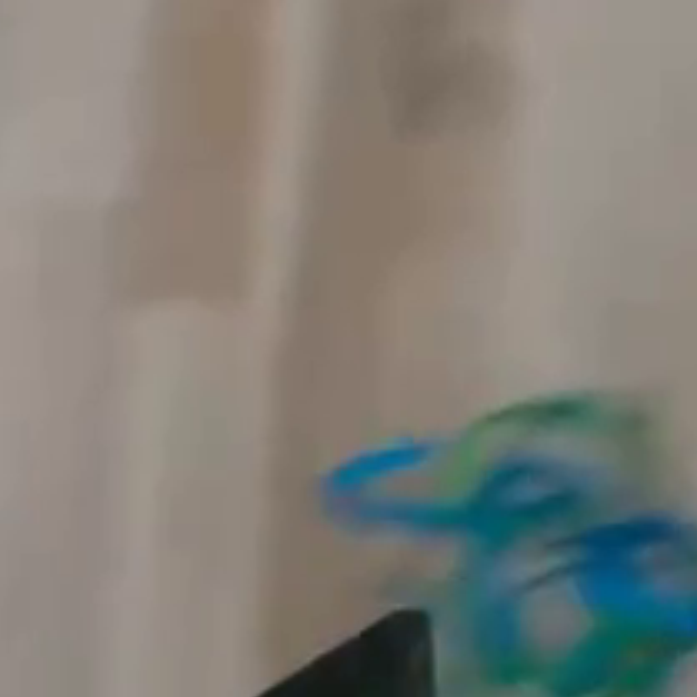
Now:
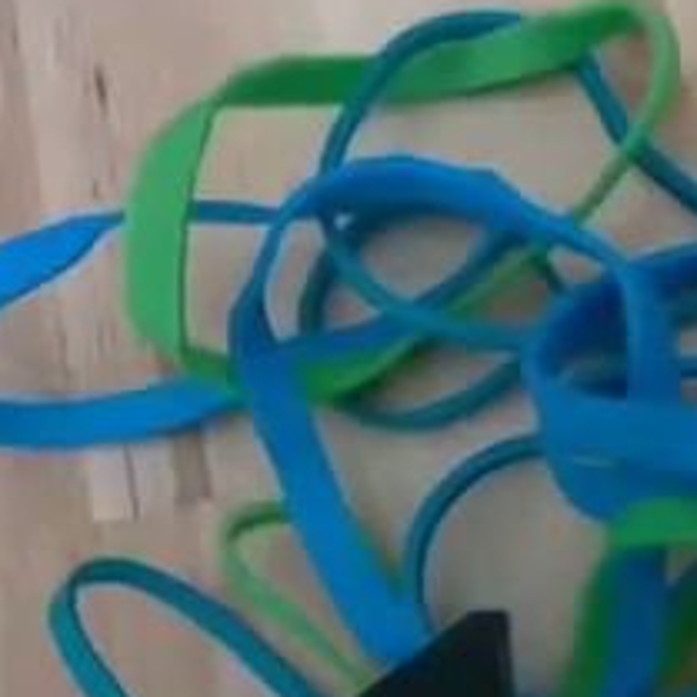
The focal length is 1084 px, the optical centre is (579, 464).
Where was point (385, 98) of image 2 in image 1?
[542, 421]
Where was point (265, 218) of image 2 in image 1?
[485, 459]
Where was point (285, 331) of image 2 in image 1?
[479, 502]
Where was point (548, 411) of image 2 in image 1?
[584, 575]
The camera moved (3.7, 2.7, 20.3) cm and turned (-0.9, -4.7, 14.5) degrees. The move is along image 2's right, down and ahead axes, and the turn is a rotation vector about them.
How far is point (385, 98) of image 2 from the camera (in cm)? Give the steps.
Same point in image 1: (542, 421)
Lens distortion: small
Corrected for the turn = (542, 421) rotated by (0.9, 4.7, -14.5) degrees = (618, 404)
Shift in y = 404 - 98 = 306 px
Pixels from centre = 404 - 464 = -60 px
Depth = (focal length · move down - pixels from centre · move ahead) / shift = (1084 · 2.7 - (-60) · 20.3) / 306 = (2926.8 - (-1218)) / 306 = 4144.8 / 306 = 13.5 cm
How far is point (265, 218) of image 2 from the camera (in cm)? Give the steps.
Same point in image 1: (485, 459)
Lens distortion: small
Corrected for the turn = (485, 459) rotated by (0.9, 4.7, -14.5) degrees = (573, 455)
Shift in x = 573 - 265 = 308 px
Pixels from centre = 573 - 579 = -6 px
Depth = (focal length · move right - pixels from centre · move ahead) / shift = (1084 · 3.7 - (-6) · 20.3) / 308 = (4010.8 - (-121.8)) / 308 = 4132.6 / 308 = 13.4 cm
